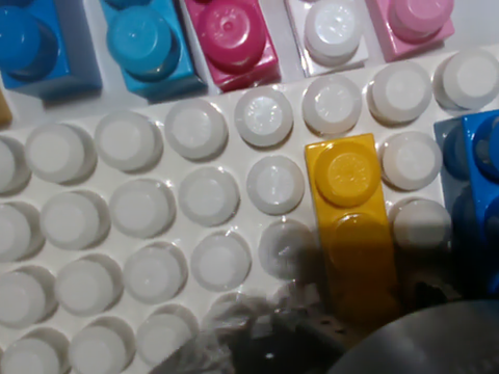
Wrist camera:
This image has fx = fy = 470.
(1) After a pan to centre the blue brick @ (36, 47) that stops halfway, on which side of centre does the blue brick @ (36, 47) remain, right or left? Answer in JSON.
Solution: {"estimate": "left"}
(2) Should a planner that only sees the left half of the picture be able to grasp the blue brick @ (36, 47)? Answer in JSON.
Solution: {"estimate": "yes"}
